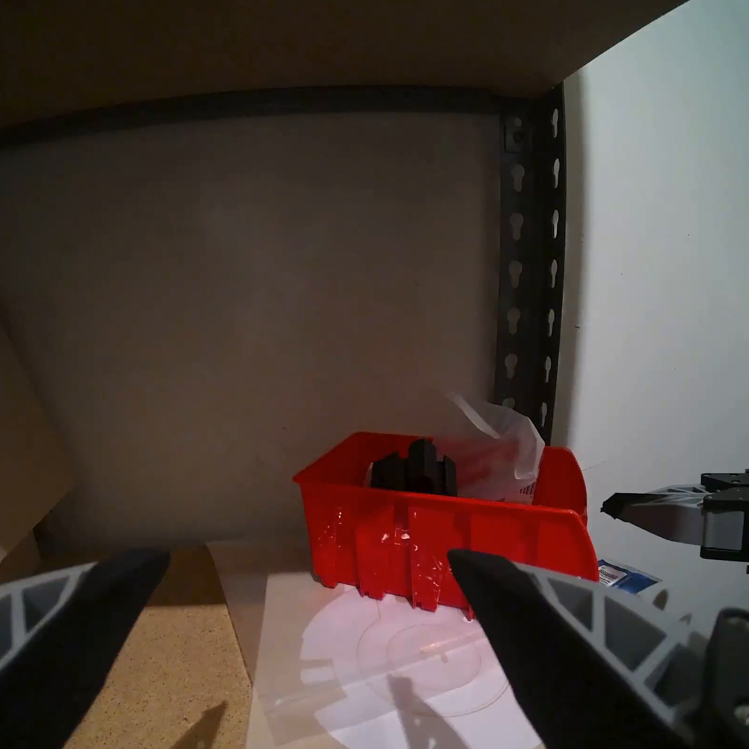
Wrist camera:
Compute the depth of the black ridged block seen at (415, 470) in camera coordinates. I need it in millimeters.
roughly 239 mm
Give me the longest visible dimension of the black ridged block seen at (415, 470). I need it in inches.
roughly 1.8 in
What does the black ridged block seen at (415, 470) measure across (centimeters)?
roughly 2.9 cm
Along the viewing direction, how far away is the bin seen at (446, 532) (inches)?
roughly 9.1 in
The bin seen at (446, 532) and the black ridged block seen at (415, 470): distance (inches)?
roughly 1.4 in
